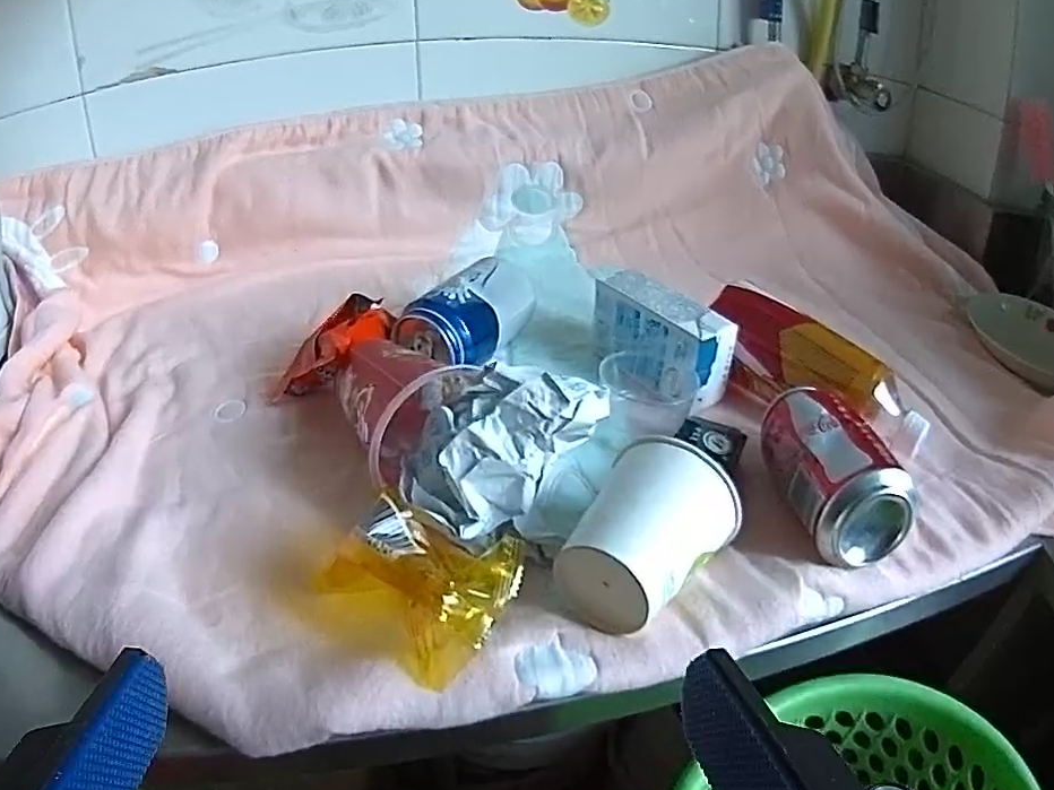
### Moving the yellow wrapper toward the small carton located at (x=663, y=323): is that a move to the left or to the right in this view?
right

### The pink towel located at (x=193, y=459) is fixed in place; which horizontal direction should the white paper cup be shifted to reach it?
left

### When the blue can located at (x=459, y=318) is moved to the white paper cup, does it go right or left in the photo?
right

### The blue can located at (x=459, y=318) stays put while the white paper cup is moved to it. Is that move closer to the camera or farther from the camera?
farther

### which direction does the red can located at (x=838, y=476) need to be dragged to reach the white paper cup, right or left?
left

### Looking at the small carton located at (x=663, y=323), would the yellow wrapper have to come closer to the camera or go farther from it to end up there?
farther

